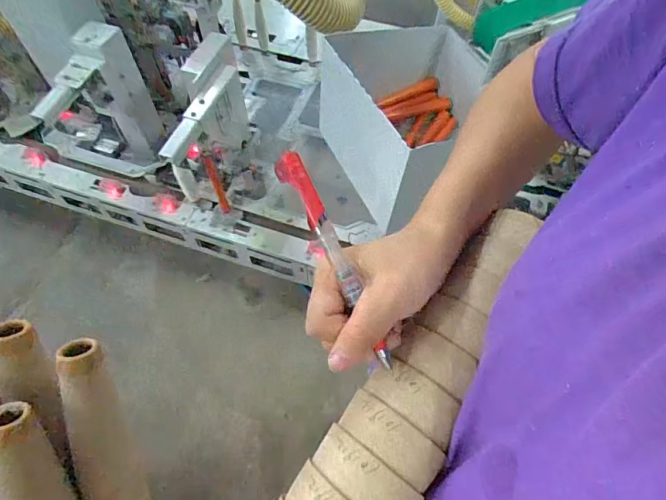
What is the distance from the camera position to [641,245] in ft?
0.570

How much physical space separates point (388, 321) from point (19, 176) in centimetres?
153.5

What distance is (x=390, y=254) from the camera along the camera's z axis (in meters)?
0.278

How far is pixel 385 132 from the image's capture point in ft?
3.170

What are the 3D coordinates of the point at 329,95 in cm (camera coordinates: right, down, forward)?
(-0.7, -31.4, 88.7)

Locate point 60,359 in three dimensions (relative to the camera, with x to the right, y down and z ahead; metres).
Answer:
(-0.276, 0.111, 0.444)

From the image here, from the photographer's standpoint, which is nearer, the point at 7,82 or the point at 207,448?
the point at 207,448

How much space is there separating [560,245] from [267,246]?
3.091 feet

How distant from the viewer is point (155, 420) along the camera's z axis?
46.99 inches

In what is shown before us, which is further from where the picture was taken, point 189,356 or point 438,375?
point 189,356

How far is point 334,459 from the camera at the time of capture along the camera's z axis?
10.42 inches

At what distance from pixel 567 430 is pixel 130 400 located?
1269 mm

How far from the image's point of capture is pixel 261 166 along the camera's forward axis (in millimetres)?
1239

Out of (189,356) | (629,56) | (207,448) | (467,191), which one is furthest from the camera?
(189,356)

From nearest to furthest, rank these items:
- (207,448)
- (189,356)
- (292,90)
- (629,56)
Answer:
(629,56), (207,448), (189,356), (292,90)

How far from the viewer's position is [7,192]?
157.9cm

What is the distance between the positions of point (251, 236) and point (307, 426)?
0.540 meters

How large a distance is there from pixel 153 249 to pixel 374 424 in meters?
1.437

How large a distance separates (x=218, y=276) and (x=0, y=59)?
100.8cm

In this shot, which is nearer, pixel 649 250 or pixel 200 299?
pixel 649 250

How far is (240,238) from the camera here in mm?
1137

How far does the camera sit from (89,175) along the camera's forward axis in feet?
4.247

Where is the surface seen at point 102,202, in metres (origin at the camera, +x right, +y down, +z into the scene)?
(-0.679, -0.139, 1.287)
